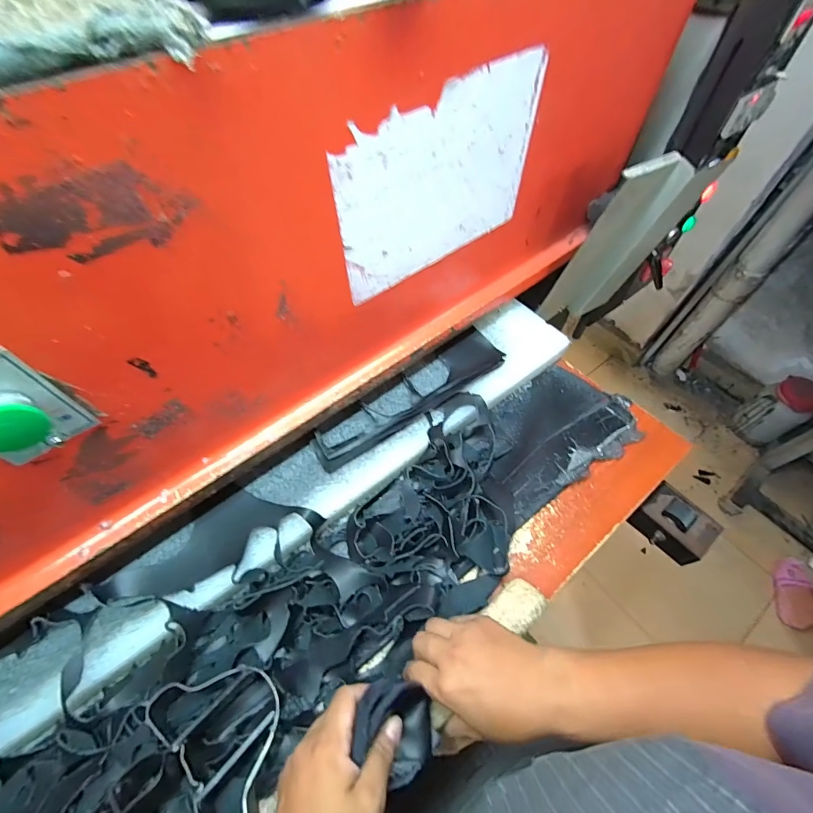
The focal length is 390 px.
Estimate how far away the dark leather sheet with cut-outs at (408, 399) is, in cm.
54.4
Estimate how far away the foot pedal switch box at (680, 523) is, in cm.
53.1
